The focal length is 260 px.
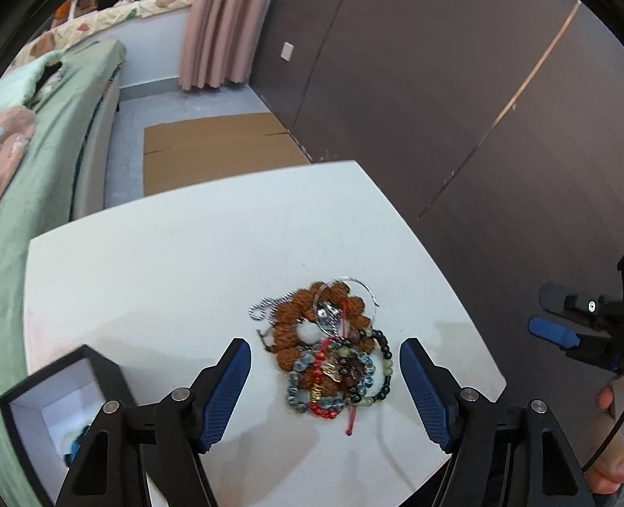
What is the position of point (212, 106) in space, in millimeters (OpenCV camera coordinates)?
(-535, -792, 1169)

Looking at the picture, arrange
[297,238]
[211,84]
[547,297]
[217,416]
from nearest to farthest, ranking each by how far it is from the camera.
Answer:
[217,416] → [547,297] → [297,238] → [211,84]

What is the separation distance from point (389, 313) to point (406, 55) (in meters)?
0.712

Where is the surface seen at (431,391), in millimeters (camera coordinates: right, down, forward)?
(40, 45, 71)

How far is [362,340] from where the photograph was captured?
0.649ft

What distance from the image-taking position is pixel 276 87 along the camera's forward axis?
45.20 inches

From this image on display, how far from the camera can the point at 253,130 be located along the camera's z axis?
1109 millimetres

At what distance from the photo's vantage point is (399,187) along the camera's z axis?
28.34 inches

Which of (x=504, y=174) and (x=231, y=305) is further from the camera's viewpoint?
(x=504, y=174)

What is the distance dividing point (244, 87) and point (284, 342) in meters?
1.714

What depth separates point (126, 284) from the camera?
0.178 meters

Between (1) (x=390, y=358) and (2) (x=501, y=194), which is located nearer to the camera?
(1) (x=390, y=358)

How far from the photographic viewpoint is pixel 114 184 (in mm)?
741

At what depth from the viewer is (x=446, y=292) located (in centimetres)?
26.6

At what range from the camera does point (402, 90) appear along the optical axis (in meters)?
0.600

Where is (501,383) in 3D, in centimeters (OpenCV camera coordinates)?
(22.0, 14.7, 21.5)

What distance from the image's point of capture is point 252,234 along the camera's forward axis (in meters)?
0.242

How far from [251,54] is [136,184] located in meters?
1.035

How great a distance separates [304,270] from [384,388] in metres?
0.126

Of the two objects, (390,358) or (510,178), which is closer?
(390,358)

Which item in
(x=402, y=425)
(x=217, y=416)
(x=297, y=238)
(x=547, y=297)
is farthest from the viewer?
(x=297, y=238)

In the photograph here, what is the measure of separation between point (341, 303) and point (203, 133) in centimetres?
112.0

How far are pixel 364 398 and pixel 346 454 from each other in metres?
0.049
